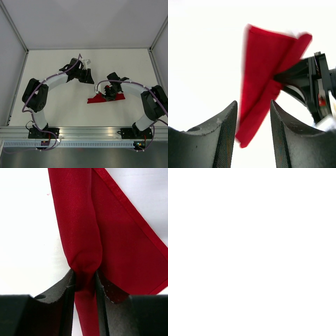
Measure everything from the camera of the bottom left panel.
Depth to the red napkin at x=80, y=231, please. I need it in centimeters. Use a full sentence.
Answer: Relative to the camera, the red napkin at x=80, y=231 sits at a depth of 12.4 centimeters.
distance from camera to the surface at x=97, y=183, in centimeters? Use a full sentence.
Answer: The surface at x=97, y=183 has a depth from the camera of 12.5 centimeters.
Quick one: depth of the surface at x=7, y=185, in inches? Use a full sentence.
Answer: The surface at x=7, y=185 has a depth from the camera of 4.7 inches.
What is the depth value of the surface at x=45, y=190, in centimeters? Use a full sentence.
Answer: Seen from the camera, the surface at x=45, y=190 lies at a depth of 12.4 centimeters.
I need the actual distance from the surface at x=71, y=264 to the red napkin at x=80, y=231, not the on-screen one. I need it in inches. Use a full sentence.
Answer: Between the surface at x=71, y=264 and the red napkin at x=80, y=231, the distance is 1.3 inches.
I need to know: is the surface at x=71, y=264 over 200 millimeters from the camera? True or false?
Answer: False
